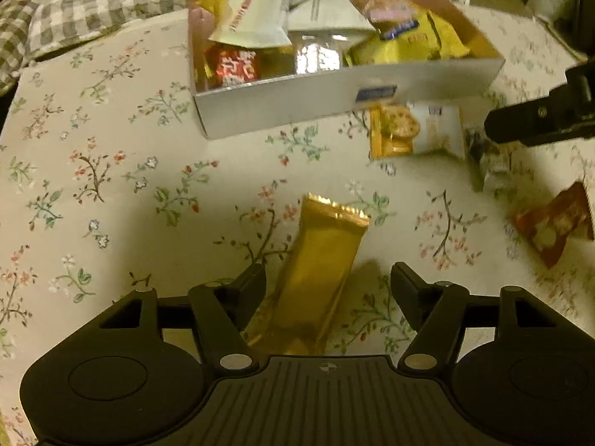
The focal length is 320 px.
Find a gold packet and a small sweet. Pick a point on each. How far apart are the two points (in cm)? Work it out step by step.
Gold packet: at (313, 276), depth ~ 16.9 cm
Small sweet: at (547, 227), depth ~ 18.4 cm
Difference across the image ~ 16.5 cm
Depth difference = 18.4 - 16.9 = 1.5 cm
Total distance = sqrt(difference across the image**2 + depth difference**2) = sqrt(16.5**2 + 1.5**2) = 16.6 cm
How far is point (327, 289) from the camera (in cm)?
16.9
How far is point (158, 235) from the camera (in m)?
0.172
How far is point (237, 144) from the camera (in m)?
0.210
